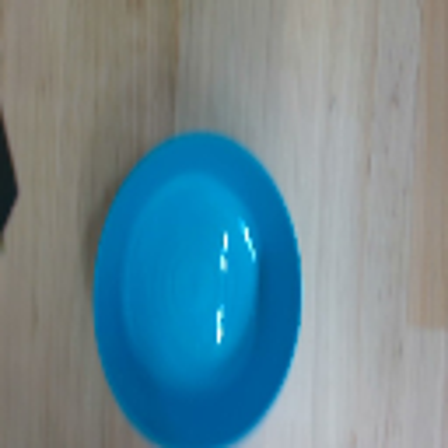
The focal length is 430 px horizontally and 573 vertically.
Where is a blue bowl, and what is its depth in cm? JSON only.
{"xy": [197, 267], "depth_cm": 28.2}
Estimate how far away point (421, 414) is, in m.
0.296
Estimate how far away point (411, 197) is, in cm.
29.8
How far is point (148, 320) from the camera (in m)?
0.277
